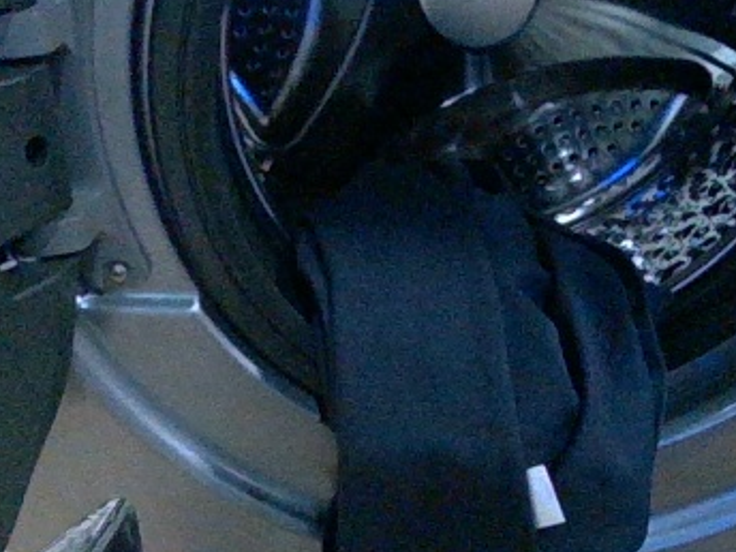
Input: Say how far point 544,182 is from point 180,212. Measure in mm.
Output: 517
Input: What's the front-to-back distance from point 155,148 to point 544,182, relative to the camera, in mm?
Output: 462
Input: What's the camera's distance to point 255,270, in mm?
Output: 419
Input: What is the Euclidean distance between point 155,148 and point 144,495, in mm?
Output: 198
